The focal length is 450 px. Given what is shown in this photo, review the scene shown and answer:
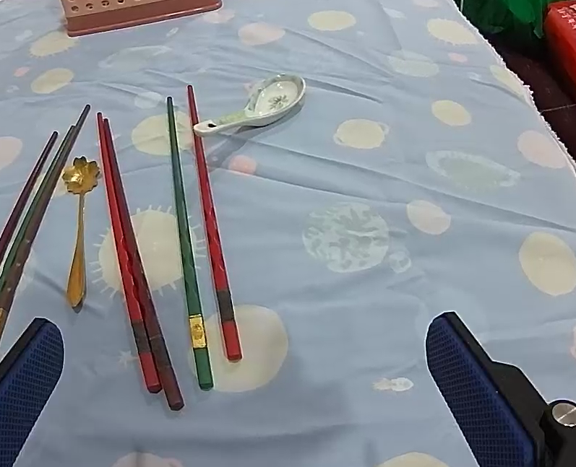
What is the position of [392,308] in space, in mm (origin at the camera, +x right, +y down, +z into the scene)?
(58, 41, 239)

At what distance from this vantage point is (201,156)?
0.306m

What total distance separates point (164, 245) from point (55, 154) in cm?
13.3

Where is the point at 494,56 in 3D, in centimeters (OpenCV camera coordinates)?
(22.6, -18.3, 41.7)

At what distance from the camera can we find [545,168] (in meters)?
0.309

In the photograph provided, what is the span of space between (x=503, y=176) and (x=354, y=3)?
0.952 ft

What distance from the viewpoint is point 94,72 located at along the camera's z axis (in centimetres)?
38.2

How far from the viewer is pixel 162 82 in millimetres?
365

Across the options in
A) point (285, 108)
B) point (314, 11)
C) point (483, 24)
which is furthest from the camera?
point (483, 24)

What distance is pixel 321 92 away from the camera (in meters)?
0.358

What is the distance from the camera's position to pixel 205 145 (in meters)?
0.315

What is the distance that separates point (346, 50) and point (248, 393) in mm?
324

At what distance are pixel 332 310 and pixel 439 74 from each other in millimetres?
260

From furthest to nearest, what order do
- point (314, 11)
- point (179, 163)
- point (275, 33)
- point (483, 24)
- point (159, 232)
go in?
point (483, 24) > point (314, 11) > point (275, 33) > point (179, 163) > point (159, 232)

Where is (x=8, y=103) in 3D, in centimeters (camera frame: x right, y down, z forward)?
(-26.8, -12.2, 35.8)

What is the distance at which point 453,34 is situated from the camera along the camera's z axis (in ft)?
1.428

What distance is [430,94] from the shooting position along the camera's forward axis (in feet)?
1.178

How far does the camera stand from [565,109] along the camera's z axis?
81.4cm

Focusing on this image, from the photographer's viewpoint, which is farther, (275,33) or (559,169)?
(275,33)

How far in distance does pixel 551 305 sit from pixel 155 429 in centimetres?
23.3

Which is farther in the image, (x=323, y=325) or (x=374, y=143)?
(x=374, y=143)

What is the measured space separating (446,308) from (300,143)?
15.6 centimetres

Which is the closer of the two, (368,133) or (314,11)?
(368,133)
